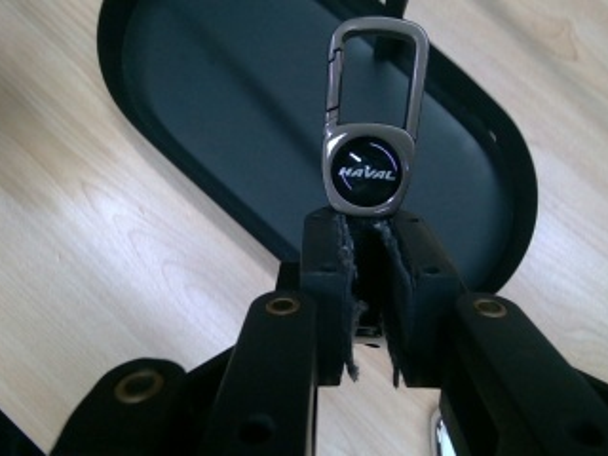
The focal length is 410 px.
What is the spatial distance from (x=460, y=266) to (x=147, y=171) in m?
0.21

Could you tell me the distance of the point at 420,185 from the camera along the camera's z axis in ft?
0.86

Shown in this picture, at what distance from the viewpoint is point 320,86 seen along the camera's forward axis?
27.0cm

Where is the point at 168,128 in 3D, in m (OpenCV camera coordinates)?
(-0.088, -0.065, 0.276)

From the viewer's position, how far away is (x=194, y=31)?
0.28m

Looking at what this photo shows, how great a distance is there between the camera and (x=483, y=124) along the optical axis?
10.17 inches

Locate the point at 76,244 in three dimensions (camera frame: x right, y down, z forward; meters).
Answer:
(-0.147, 0.010, 0.277)

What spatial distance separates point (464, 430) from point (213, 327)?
220 millimetres

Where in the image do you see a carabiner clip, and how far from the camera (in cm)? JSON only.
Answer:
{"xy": [377, 67], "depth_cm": 26.8}

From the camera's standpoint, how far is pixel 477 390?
6.1 cm

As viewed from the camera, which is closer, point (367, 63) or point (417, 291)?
point (417, 291)

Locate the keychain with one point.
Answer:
(369, 171)

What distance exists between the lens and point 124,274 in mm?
273

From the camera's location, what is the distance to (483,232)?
0.26 m

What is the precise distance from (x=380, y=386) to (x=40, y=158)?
267 millimetres

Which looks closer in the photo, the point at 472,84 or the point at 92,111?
the point at 472,84

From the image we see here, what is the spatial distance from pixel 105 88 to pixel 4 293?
0.15 meters

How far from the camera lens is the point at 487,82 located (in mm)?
268

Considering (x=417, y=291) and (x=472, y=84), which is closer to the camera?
(x=417, y=291)
